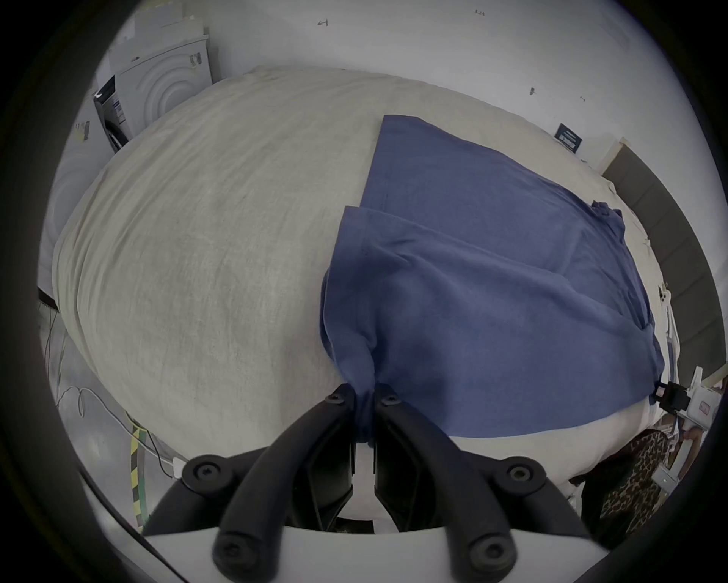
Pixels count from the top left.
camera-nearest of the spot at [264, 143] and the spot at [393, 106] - The spot at [264, 143].
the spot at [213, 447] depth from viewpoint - 8.1 cm.
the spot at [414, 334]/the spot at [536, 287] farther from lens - The spot at [536, 287].
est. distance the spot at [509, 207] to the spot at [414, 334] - 18.9 cm.
